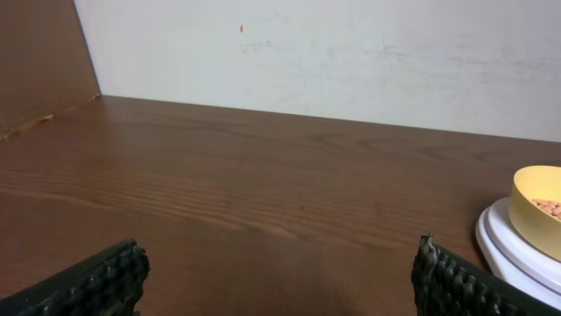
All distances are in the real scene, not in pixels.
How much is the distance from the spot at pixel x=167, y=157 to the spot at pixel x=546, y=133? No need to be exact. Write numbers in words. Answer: Seventy-three centimetres.
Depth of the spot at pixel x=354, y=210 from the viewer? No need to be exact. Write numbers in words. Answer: Thirty-seven centimetres.
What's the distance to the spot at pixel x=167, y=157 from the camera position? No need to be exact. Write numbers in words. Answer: Forty-five centimetres.
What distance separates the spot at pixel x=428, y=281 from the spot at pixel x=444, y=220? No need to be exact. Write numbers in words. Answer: Thirty-one centimetres.
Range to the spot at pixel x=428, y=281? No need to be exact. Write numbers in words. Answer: Nine centimetres.
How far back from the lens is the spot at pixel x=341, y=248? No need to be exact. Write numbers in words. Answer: Thirty-one centimetres.
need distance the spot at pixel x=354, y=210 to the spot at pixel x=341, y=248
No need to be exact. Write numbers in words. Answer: Seven centimetres.
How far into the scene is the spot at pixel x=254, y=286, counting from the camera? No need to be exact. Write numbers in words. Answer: Twenty-seven centimetres.
